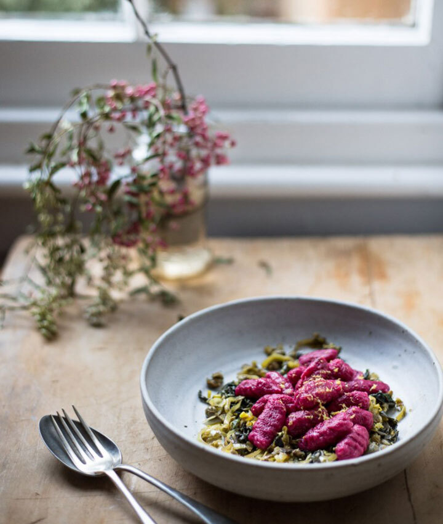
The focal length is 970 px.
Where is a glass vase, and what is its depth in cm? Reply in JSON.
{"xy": [185, 238], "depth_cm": 94.7}
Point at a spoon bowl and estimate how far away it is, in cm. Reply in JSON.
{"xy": [63, 454], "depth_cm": 68.6}
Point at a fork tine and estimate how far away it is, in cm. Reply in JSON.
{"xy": [90, 433], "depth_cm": 69.6}
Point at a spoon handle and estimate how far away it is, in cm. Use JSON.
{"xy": [180, 497], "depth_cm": 62.2}
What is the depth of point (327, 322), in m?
0.80
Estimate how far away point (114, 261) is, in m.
0.91
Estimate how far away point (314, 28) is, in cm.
111.1
